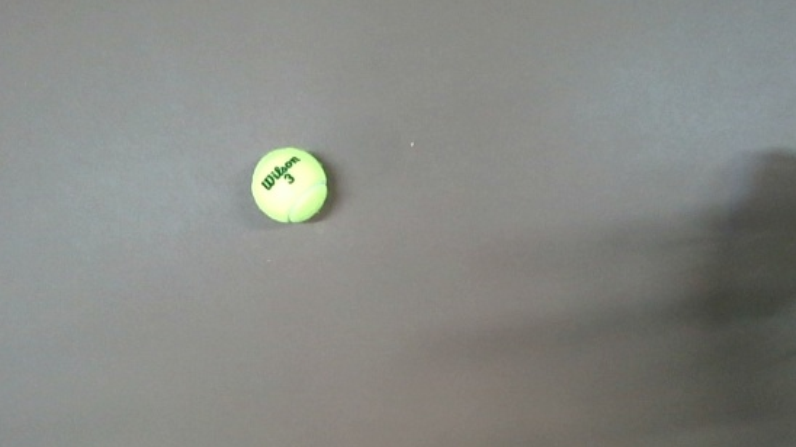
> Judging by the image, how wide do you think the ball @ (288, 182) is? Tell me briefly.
That'd be about 2.6 inches.
